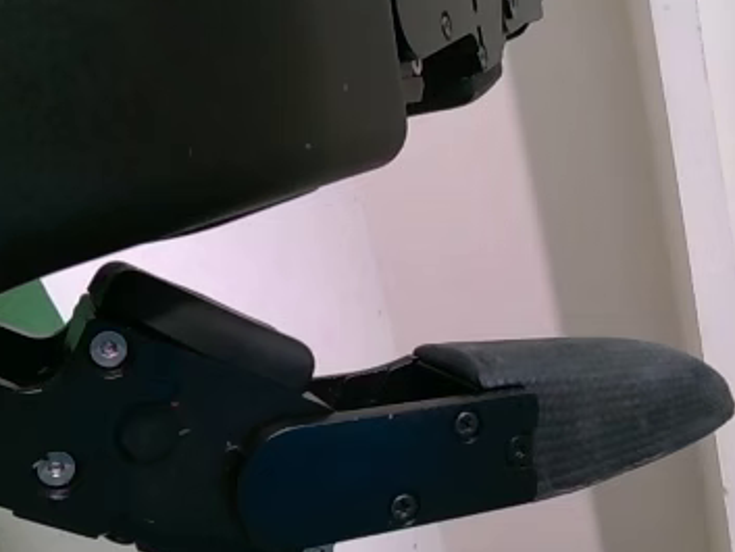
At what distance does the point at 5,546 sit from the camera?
0.668 feet

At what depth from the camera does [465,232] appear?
1.892ft

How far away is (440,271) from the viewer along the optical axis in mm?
585

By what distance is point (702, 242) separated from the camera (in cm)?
49.3

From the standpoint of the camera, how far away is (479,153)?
565 millimetres

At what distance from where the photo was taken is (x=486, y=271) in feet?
1.903

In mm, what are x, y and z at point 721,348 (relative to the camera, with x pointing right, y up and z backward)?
(214, -45, -500)

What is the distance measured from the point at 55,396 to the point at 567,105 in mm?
510

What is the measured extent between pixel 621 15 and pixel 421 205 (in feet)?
0.567

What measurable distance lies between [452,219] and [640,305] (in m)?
0.140

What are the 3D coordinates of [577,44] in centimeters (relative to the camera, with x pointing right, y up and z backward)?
(13.4, 14.7, -53.7)

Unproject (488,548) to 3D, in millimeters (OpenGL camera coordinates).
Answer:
(91, -205, -604)

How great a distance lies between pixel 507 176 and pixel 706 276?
14.5cm

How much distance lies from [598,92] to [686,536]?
1.031 ft

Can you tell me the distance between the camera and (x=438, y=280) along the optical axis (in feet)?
1.925

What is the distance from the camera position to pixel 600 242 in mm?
560

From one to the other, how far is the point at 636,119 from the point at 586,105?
0.033m

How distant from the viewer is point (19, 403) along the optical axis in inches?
3.06
